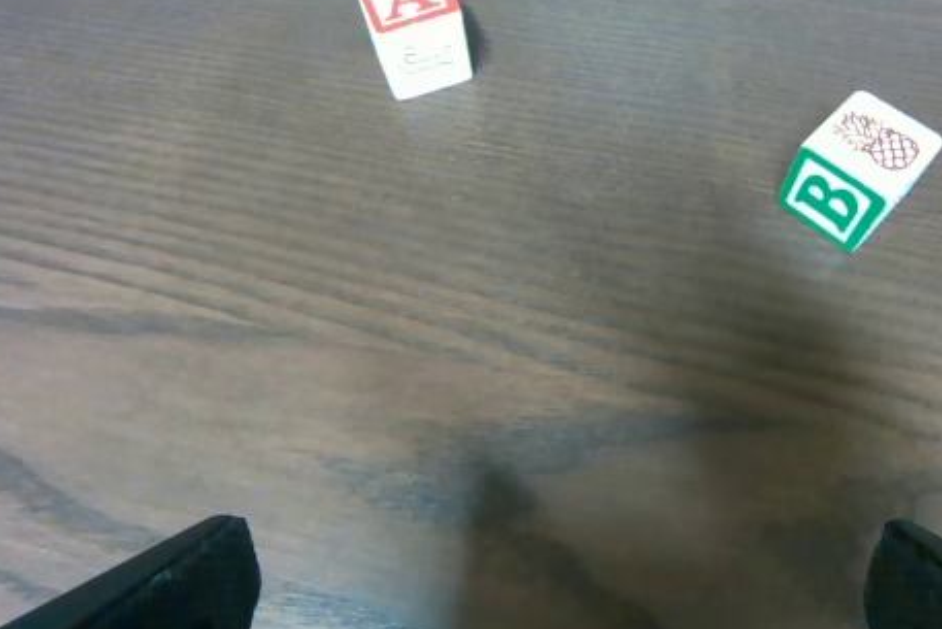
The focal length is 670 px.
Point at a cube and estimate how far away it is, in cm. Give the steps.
Location: (868, 151)
Opposite edges: (813, 134), (900, 199)
Apparent span = √((900 - 813)² + (199 - 134)²) = 109 px
Real span ≈ 3.1 cm
Distance = focal length · real span / apparent span = 670 · 3.1 / 109 = 19.1 cm
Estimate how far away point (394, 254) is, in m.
0.217
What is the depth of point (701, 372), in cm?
19.7
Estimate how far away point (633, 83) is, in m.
0.246
